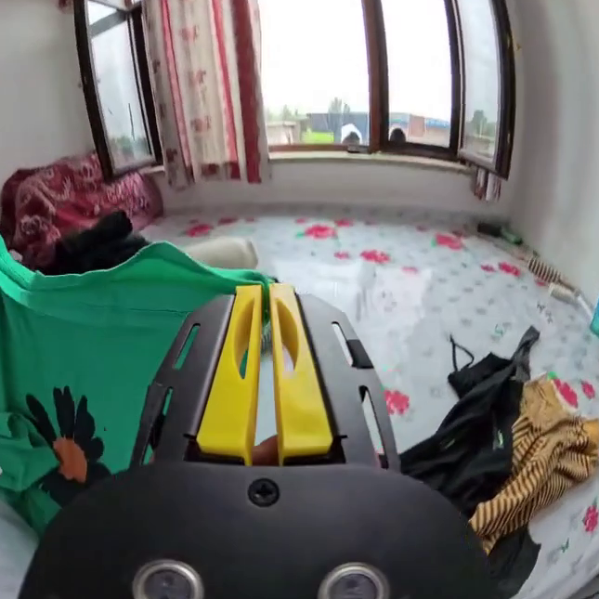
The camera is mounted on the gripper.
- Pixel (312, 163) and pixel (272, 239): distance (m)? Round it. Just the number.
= 0.7
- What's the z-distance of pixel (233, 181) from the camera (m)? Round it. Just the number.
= 1.7
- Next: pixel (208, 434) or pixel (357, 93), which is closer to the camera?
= pixel (208, 434)
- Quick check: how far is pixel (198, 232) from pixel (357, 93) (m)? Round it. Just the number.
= 1.6
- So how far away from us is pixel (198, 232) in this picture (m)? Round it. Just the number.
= 1.6
